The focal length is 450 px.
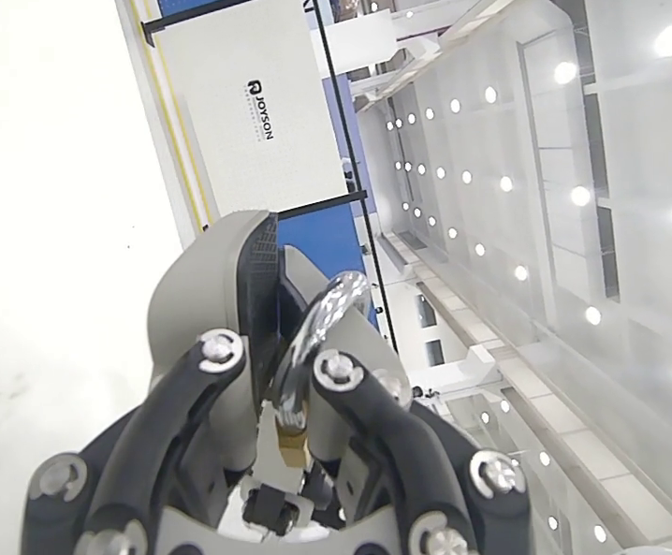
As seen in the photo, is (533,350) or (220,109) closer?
(220,109)

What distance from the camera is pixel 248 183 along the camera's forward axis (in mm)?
3315

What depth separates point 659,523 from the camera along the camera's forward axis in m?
6.54

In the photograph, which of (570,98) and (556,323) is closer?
(570,98)

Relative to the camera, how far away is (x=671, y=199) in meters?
6.02

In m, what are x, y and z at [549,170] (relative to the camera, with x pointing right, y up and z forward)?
(3.437, 1.720, 7.396)

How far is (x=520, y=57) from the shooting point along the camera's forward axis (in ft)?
23.98

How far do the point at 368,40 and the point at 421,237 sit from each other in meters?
4.28

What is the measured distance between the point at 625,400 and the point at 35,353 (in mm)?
8474

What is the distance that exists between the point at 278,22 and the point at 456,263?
7.51m

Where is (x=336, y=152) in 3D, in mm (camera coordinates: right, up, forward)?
(5, 913, 3235)

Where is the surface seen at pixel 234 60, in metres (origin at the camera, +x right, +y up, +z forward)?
(-0.704, 1.518, 2.994)

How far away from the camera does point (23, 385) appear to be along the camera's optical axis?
27.2 centimetres

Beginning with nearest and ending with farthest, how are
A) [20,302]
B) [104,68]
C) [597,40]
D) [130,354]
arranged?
1. [20,302]
2. [130,354]
3. [104,68]
4. [597,40]

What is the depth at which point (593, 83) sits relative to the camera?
6646mm

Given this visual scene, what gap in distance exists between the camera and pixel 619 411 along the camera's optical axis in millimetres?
7280

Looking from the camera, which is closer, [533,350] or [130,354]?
[130,354]

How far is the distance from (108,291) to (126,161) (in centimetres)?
18.6

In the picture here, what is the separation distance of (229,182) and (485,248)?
6.89m

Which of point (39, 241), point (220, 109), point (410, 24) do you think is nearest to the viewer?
point (39, 241)

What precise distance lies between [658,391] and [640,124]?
3769 mm

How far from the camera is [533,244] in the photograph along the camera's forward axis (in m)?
8.00

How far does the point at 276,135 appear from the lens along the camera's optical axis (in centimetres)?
317.8
